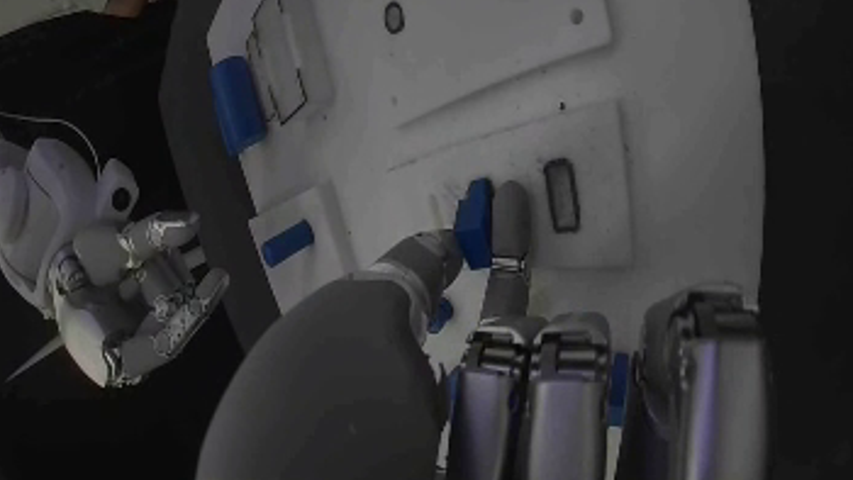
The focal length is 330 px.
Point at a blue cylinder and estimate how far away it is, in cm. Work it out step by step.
Pixel: (235, 93)
Opposite edges: (224, 58), (248, 148)
Size in pixels = sqrt((248 - 224)**2 + (148 - 58)**2) = 93 px
Physical size ~ 6.0 cm
Distance from the camera = focal length * physical size / size in pixels = 330 * 6.0 / 93 = 21.3 cm
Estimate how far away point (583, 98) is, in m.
0.103
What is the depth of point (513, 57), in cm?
10.3
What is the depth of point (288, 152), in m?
0.219
